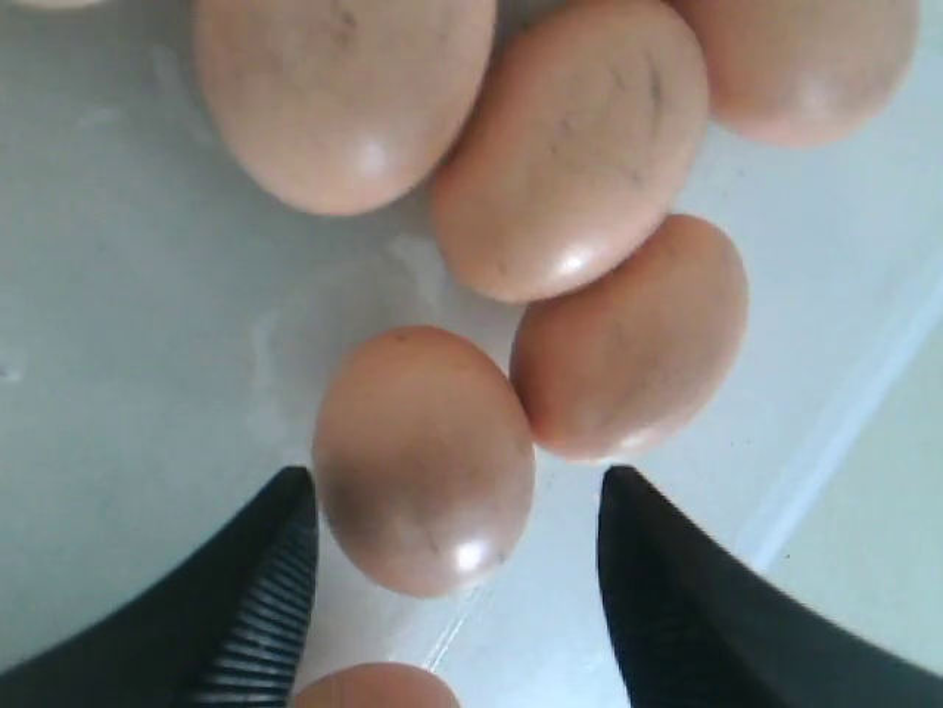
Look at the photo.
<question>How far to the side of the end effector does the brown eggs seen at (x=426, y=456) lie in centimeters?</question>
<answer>0.7 left</answer>
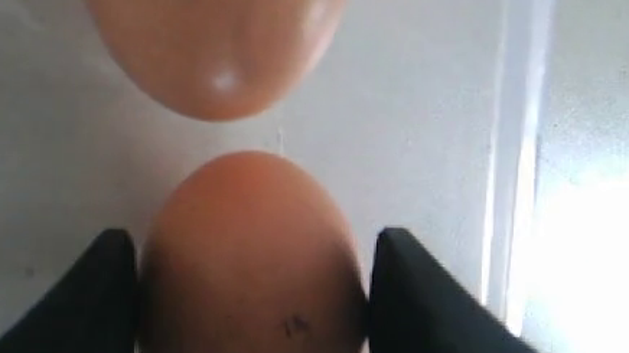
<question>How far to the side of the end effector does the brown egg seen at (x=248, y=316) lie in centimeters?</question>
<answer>0.1 left</answer>
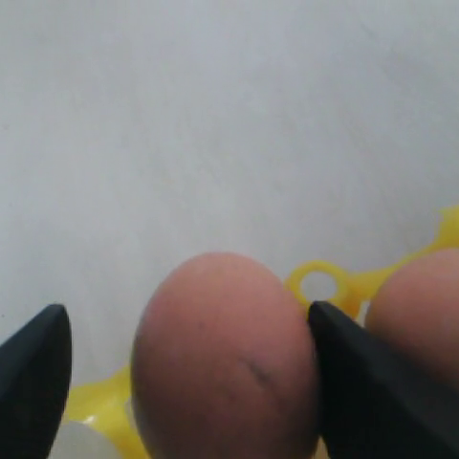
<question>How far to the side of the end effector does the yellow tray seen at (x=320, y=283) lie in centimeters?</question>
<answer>4.9 right</answer>
